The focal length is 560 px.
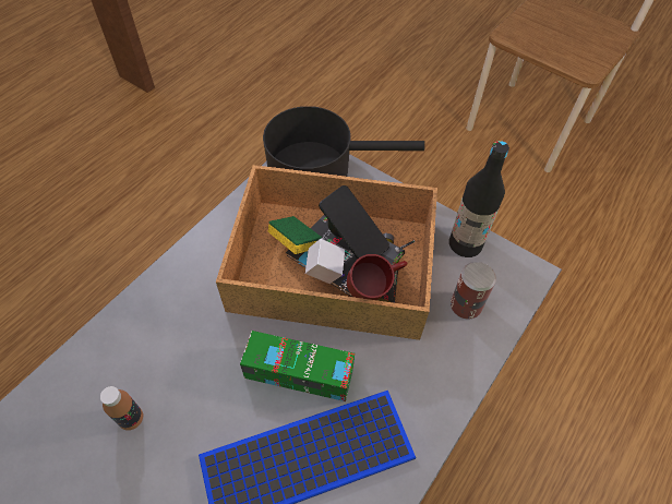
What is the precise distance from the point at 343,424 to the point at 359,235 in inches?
14.38

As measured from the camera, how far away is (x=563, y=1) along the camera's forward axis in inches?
86.69

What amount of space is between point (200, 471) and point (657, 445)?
4.683 feet

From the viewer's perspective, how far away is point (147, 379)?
1.059 m

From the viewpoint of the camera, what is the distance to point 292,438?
0.987 meters

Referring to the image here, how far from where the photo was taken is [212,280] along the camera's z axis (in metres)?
1.183

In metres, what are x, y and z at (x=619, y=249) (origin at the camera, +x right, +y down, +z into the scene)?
(1.067, -0.010, 2.098)

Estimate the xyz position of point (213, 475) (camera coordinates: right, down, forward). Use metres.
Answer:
(-0.209, 0.380, 0.947)

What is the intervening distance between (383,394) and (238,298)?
332mm

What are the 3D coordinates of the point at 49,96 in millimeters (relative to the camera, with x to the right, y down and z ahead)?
(-1298, -705, 2528)

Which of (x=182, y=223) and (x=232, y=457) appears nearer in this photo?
(x=232, y=457)

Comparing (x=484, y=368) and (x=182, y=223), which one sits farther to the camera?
(x=182, y=223)

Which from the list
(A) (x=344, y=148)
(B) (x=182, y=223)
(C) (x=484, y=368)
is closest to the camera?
(C) (x=484, y=368)

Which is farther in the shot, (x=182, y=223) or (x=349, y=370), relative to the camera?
(x=182, y=223)

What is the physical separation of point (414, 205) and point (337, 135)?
0.910 ft

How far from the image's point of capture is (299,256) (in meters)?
1.173

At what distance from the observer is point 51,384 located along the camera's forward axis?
1.050m

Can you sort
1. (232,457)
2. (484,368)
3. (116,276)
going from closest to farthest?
(232,457) → (484,368) → (116,276)

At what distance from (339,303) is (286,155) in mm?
500

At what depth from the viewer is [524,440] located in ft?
5.554

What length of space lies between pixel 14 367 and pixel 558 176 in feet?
6.999

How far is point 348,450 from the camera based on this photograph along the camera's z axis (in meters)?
0.974

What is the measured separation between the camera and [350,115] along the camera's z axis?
8.162 feet
